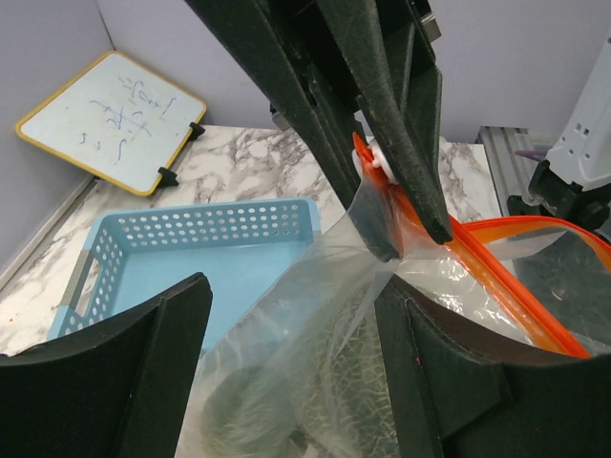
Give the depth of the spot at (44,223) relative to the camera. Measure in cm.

61.1

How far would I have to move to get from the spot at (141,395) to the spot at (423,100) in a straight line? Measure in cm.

12.9

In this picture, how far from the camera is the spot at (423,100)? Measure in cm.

13.7

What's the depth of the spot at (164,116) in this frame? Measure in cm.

71.9

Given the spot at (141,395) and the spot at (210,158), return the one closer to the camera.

spot at (141,395)

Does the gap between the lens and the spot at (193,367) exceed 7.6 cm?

yes

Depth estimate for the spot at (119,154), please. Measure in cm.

62.3

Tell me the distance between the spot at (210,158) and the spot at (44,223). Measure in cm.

29.8

